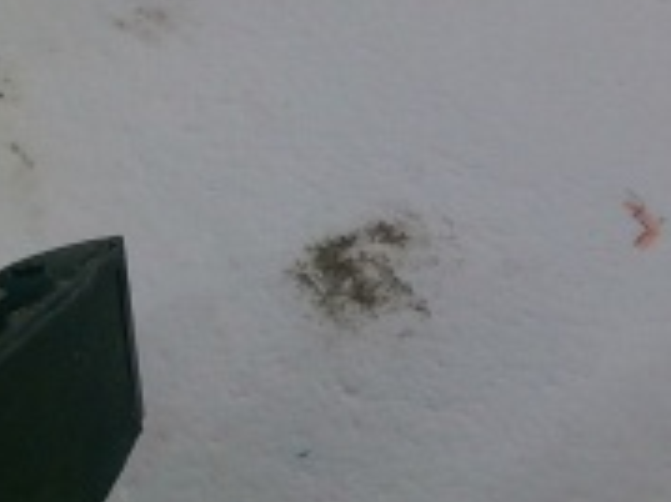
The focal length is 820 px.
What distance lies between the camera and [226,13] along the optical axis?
0.585ft

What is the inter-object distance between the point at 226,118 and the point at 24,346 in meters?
0.10

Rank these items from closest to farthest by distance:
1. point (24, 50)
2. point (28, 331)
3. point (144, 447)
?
point (28, 331) → point (144, 447) → point (24, 50)

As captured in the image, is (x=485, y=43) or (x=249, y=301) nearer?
(x=249, y=301)

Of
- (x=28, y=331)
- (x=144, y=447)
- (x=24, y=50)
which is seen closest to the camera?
(x=28, y=331)

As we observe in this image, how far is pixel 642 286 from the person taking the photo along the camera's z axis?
0.478ft

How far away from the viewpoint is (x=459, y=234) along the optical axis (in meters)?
0.15

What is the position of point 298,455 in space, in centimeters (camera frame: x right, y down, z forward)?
(-0.5, 3.1, 12.6)

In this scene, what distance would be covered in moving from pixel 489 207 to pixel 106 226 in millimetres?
69

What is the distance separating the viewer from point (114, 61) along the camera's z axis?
16.8 centimetres

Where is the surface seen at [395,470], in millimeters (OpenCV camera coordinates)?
(10, 33, 125)

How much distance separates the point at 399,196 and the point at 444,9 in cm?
5.6

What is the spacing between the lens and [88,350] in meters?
0.08

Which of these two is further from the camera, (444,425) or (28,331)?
(444,425)

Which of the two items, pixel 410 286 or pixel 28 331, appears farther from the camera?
pixel 410 286

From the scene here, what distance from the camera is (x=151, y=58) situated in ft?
0.56

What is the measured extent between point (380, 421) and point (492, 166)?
0.06 meters

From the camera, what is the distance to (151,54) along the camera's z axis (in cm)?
17.0

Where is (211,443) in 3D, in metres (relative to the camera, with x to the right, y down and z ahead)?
(-0.018, 0.029, 0.126)

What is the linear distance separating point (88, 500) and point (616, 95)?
136 mm

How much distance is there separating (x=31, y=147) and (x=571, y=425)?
0.353ft

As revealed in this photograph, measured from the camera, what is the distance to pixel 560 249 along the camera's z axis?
0.15 meters

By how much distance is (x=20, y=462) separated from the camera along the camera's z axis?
0.07 m
